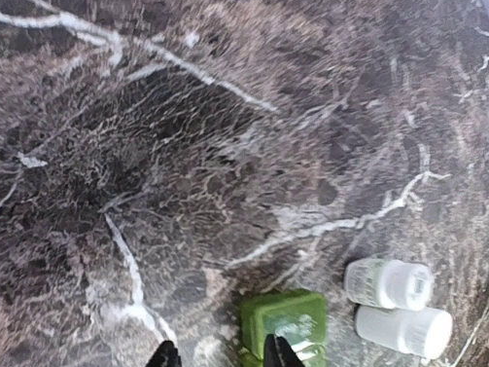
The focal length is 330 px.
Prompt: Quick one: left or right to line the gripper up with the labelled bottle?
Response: right

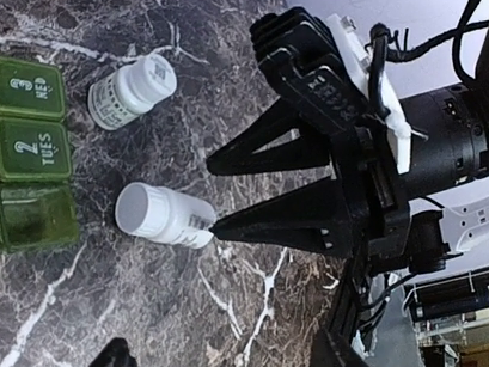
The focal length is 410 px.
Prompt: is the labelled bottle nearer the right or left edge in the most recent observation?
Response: left

